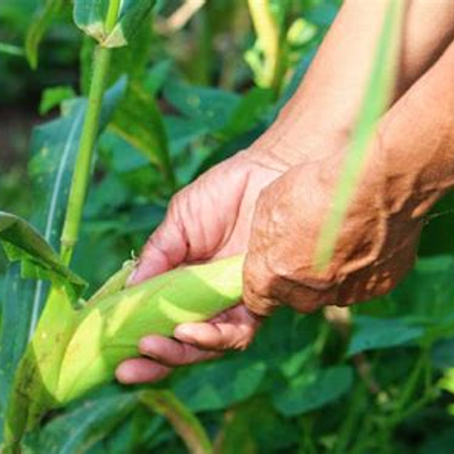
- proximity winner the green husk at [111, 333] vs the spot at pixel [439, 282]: The green husk at [111, 333]
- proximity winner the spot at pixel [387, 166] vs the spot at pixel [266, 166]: The spot at pixel [387, 166]
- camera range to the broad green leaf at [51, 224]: 188 cm
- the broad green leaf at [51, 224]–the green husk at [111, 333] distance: 22 cm
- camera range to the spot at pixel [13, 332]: 182 cm
